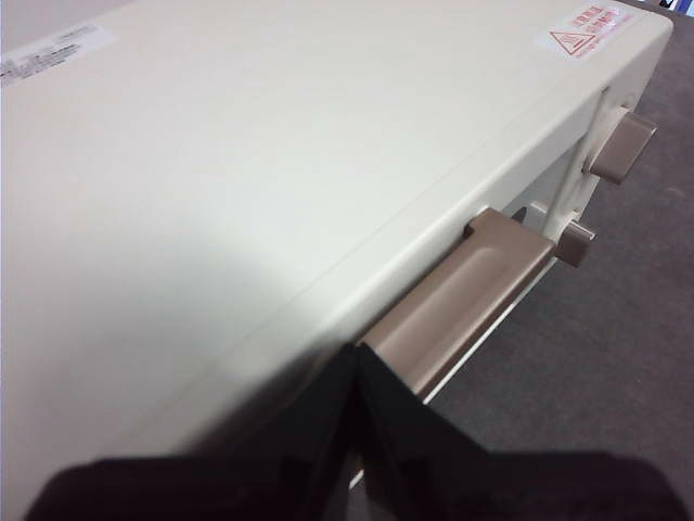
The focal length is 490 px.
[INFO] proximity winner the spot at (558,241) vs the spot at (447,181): The spot at (447,181)
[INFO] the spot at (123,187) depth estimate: 16.6 cm
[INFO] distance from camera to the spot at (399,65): 20.5 cm
